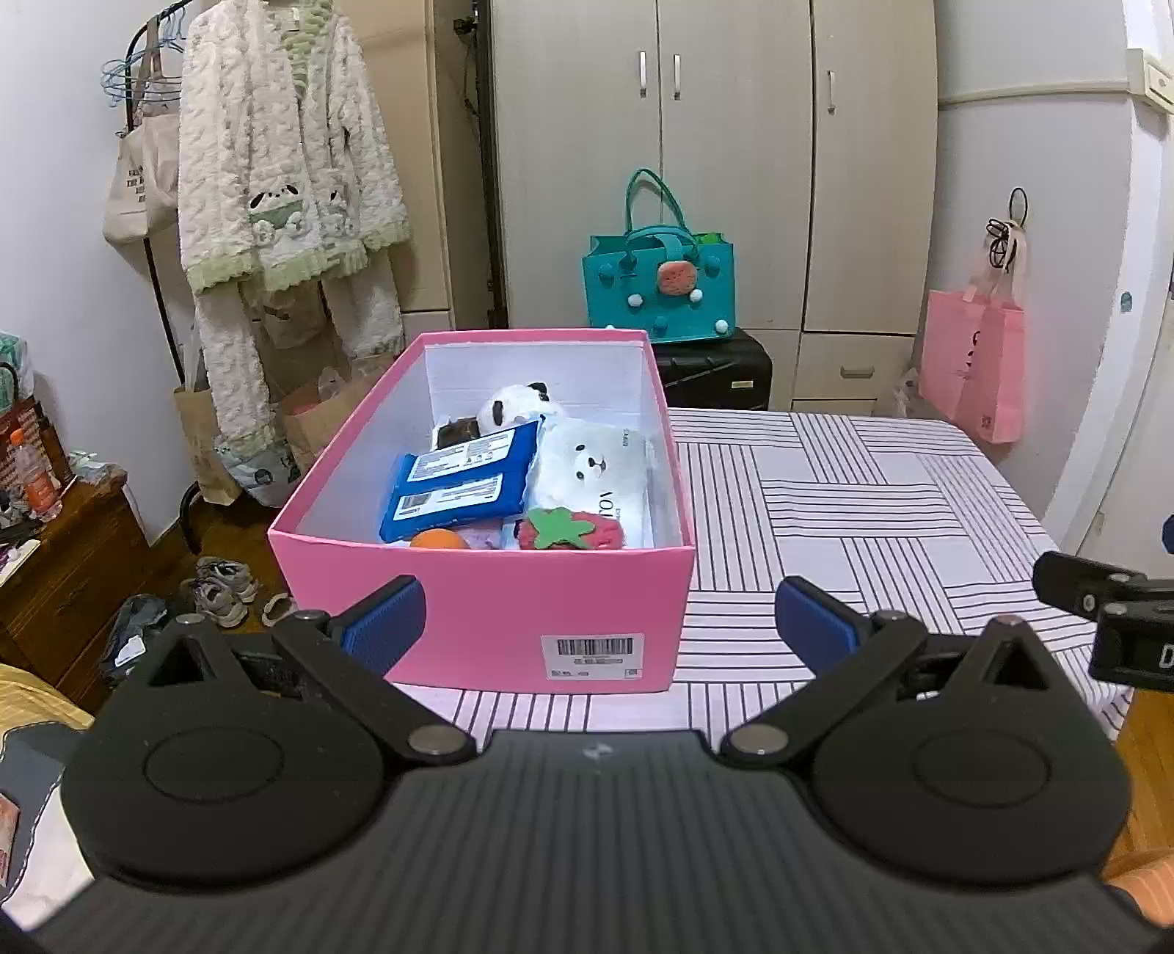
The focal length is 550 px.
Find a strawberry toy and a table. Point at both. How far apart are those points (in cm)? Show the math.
Strawberry toy: pixel (569, 530), depth ≈ 30.8 cm
Table: pixel (844, 514), depth ≈ 42.0 cm
Difference in the image plane ≈ 22.3 cm
Depth difference = 42.0 − 30.8 = 11.2 cm
Total distance = √(difference in the image plane² + depth difference²) = √(22.3² + 11.2²) = 25.0 cm
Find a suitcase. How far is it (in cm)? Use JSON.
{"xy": [716, 371], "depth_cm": 107.2}
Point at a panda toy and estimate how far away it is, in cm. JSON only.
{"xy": [514, 404], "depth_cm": 43.8}
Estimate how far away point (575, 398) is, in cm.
50.2
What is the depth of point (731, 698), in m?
0.28
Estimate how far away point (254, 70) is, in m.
0.66
